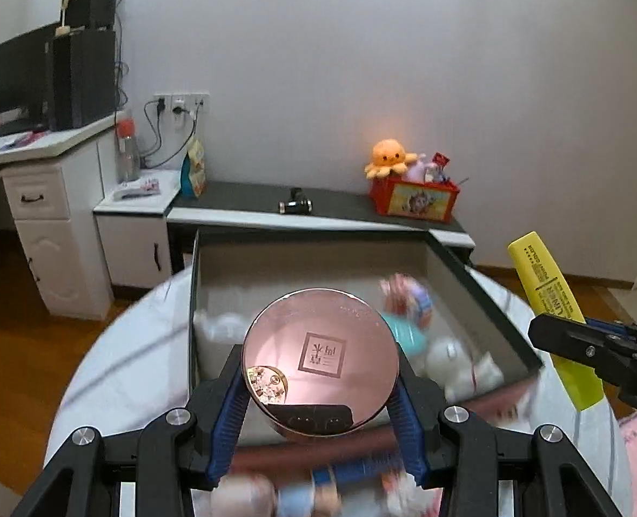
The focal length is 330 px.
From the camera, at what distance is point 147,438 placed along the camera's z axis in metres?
0.064

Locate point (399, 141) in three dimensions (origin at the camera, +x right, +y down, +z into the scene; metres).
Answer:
(0.355, -0.512, 1.367)

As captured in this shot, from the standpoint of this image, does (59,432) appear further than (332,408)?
Yes

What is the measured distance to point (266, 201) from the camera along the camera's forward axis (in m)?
1.272

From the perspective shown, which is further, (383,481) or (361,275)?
(361,275)

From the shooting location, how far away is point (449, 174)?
4.793ft

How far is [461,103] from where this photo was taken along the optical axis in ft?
4.187

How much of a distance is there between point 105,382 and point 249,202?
1081mm

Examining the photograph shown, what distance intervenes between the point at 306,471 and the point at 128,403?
14.7 centimetres

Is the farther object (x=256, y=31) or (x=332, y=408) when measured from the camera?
(x=256, y=31)

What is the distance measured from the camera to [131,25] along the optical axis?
3.159ft

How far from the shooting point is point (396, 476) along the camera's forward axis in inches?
7.39

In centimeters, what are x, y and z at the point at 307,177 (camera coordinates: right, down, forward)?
(-4.9, -35.5, 142.7)

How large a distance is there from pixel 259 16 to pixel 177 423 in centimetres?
139.2

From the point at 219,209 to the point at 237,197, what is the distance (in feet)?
0.400

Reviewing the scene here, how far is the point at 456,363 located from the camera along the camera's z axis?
0.800 ft

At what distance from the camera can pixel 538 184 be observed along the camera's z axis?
1.502 meters

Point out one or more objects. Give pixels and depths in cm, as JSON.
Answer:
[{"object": "glossy rose-gold metallic jar", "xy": [319, 362], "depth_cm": 8.9}]
